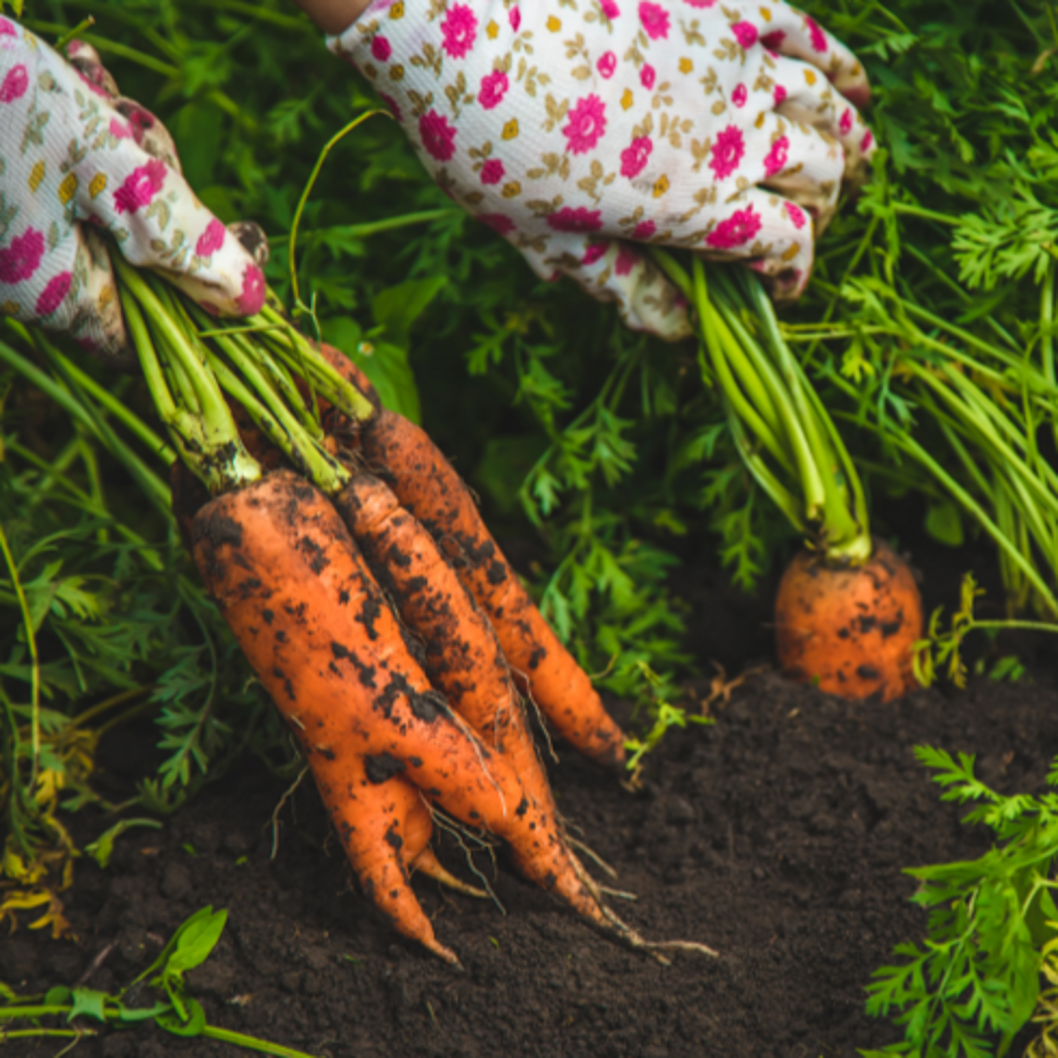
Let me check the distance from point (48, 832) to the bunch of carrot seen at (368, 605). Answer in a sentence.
The actual distance between point (48, 832) and the bunch of carrot seen at (368, 605) is close to 13.2 cm.
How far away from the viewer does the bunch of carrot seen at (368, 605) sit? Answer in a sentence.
Seen from the camera, the bunch of carrot seen at (368, 605) lies at a depth of 42.0 cm.
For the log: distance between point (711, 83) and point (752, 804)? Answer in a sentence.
The 3D distance between point (711, 83) and point (752, 804) comes to 22.9 cm.
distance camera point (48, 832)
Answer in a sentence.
From the viewpoint of this photo, point (48, 832) is 45.3 cm away.
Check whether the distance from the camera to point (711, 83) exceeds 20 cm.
yes
